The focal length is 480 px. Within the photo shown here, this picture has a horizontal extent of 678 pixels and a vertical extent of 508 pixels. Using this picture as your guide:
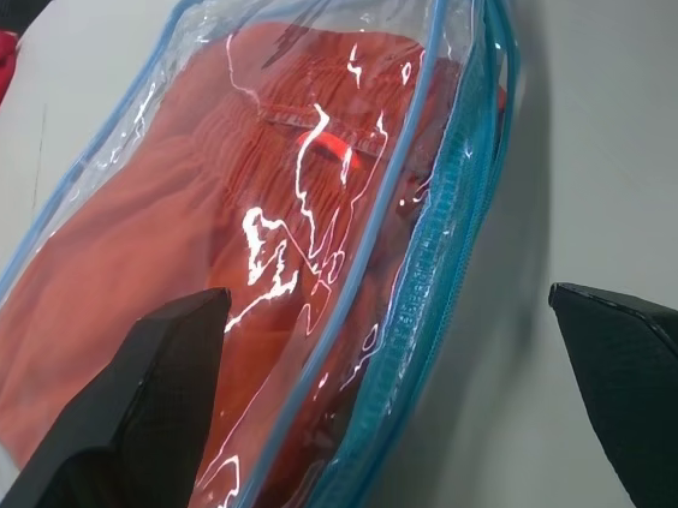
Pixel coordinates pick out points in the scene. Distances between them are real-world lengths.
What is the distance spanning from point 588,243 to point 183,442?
0.111m

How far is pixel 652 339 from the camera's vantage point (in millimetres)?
70

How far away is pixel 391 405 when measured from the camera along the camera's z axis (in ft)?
0.351

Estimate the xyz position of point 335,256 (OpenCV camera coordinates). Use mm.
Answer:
(-1, 1, 123)

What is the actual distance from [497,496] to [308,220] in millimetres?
84

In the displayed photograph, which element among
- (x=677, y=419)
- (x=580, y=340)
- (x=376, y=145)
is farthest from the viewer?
(x=376, y=145)

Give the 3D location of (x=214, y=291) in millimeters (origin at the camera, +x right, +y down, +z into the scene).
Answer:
(-26, 8, 99)

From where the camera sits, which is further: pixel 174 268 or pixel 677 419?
pixel 174 268

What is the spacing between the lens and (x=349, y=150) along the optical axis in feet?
0.455

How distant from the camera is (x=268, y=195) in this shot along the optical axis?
5.73 inches

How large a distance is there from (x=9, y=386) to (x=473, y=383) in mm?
149

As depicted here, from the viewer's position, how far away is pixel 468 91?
129mm

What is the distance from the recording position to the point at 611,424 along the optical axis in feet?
0.265

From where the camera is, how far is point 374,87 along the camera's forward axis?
0.148 metres

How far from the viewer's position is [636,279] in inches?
4.62

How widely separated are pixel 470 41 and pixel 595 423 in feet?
0.351

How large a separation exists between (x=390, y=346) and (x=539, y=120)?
94mm

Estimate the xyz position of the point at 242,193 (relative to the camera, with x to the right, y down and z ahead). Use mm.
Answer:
(-31, -19, 151)

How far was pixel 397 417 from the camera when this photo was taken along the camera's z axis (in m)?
0.109

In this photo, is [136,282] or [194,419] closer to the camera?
[194,419]

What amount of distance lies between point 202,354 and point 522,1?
17.5 centimetres

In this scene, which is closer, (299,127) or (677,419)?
(677,419)

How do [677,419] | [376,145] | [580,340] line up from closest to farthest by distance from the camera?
[677,419], [580,340], [376,145]
